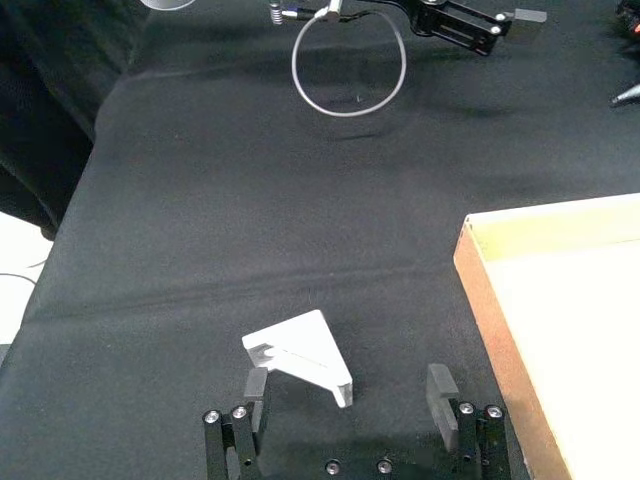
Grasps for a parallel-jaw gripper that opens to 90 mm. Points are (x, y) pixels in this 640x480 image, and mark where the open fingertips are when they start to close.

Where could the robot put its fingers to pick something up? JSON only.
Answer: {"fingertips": [[293, 395], [329, 314]]}

